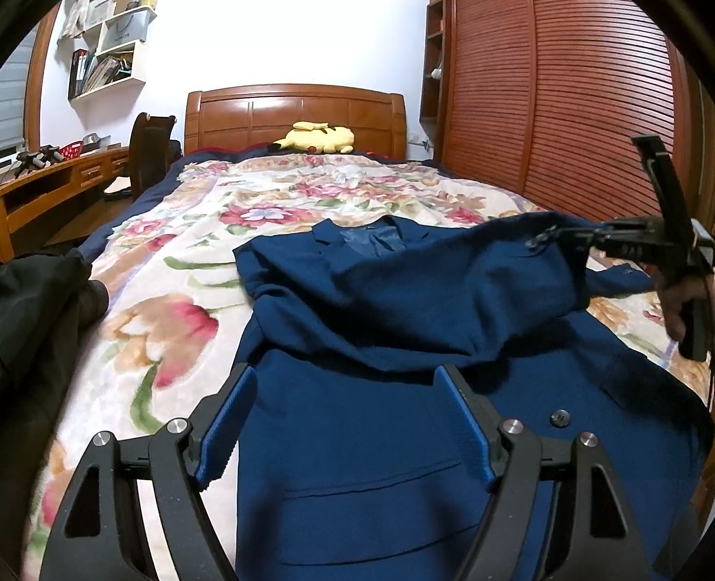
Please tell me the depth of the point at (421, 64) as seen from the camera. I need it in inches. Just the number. 62.0
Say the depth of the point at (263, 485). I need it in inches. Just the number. 5.0
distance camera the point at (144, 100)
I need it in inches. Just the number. 45.7
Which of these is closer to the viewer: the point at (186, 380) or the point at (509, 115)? point at (186, 380)
